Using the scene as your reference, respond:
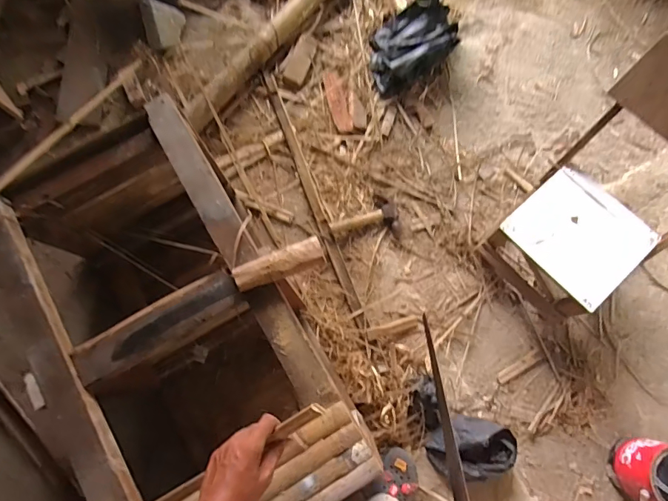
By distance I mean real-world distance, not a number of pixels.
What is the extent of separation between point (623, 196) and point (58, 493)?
1.781 metres

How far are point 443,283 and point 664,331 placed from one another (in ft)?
2.061

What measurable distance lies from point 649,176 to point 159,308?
1.438 metres

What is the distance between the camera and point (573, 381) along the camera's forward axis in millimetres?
1176

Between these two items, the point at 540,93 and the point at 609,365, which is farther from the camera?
the point at 540,93

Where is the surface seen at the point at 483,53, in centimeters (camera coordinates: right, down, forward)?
(49.9, -65.5, 145.4)

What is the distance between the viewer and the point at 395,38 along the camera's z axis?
4.523 feet

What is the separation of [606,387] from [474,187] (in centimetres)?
65.4

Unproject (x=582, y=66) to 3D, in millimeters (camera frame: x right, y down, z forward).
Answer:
(812, -601, 1427)

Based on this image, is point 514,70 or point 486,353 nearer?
point 486,353

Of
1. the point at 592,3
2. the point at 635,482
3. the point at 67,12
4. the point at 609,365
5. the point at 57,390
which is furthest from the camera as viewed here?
the point at 592,3

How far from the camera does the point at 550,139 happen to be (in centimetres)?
138.4

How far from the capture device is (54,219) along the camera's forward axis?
915 mm

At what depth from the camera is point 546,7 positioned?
4.887ft

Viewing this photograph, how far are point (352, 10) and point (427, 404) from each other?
1.250 m

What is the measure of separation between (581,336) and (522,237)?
1.180 ft

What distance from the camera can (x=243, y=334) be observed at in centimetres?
114.8

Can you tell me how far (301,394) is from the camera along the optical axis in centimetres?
70.1

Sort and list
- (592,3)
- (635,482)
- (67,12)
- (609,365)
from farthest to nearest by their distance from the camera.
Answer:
(592,3) > (67,12) > (609,365) > (635,482)

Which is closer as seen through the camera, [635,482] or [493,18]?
[635,482]

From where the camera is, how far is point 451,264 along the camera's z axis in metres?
1.264

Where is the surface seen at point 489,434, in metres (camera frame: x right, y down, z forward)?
(0.373, 0.440, 1.044)

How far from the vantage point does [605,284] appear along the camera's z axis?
1044 mm
